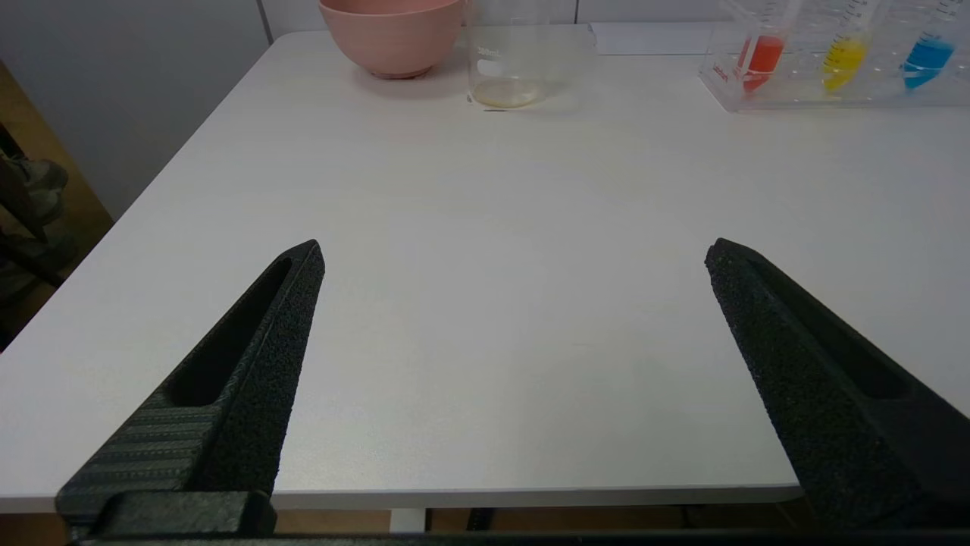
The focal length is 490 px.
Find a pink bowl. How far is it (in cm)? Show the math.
Location: (395, 35)
Endpoints: (334, 39), (455, 39)
Span in pixels = 455 - 334 = 121 px
Real span ≈ 11.9 cm
Distance = focal length × real span / span in pixels = 490 × 11.9 / 121 = 48.2 cm
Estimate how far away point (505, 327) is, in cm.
27.5
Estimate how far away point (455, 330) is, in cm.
27.4
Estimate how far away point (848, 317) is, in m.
0.271
